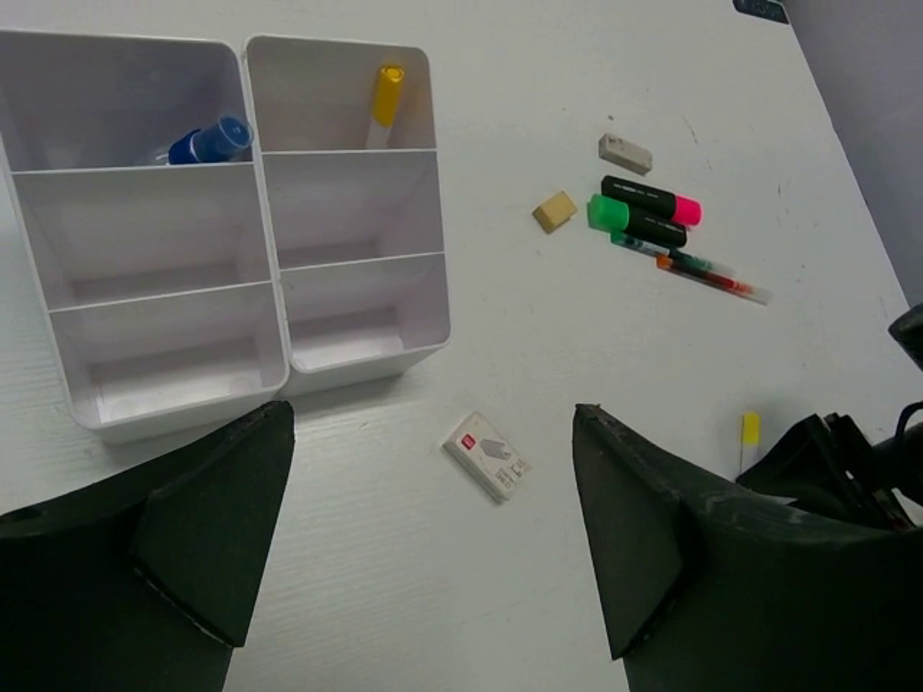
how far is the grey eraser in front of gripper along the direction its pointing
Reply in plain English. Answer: The forward offset of the grey eraser from the gripper's fingertips along the gripper's axis is 392 millimeters.
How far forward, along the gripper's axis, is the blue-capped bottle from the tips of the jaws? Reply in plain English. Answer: Projected onto the approach axis, the distance from the fingertips to the blue-capped bottle comes to 145 millimeters.
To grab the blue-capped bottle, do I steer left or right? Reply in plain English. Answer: To line up with the blue-capped bottle, the gripper must shift left.
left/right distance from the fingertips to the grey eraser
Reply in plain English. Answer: The off-center distance of the grey eraser from the gripper centerline is 155 millimeters right.
